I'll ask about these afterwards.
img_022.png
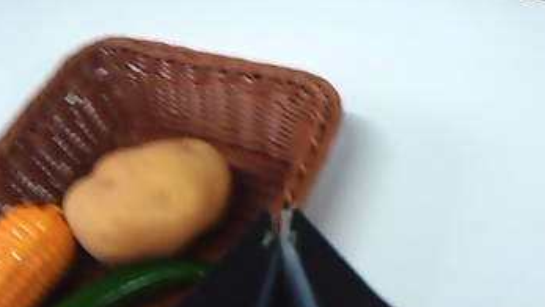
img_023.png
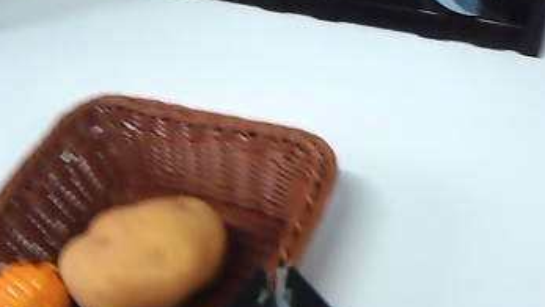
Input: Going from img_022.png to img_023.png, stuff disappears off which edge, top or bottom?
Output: bottom
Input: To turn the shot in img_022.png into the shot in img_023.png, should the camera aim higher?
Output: yes
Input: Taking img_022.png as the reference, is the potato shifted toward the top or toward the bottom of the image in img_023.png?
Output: toward the bottom
